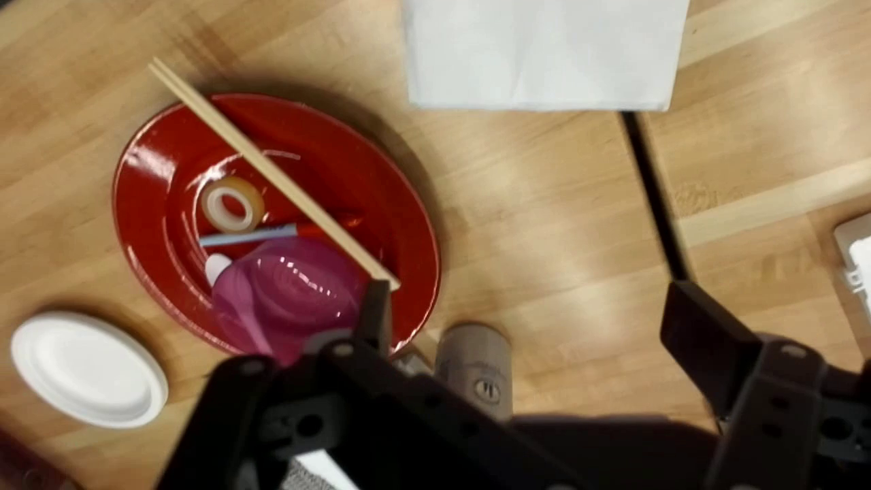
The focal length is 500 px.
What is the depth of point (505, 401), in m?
0.375
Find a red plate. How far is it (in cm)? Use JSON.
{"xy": [360, 177], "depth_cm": 35.7}
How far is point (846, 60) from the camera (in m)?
0.291
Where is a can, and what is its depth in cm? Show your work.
Location: (473, 367)
Edge pixels: (435, 371), (512, 371)
Apparent span = 512 − 435 = 77 px
Physical span ≈ 6.2 cm
Distance from the camera = focal length × physical span / apparent span = 500 × 6.2 / 77 = 40.3 cm
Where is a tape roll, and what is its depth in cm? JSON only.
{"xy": [252, 197], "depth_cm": 37.8}
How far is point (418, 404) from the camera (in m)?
0.089
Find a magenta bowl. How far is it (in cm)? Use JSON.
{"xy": [305, 286], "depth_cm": 42.0}
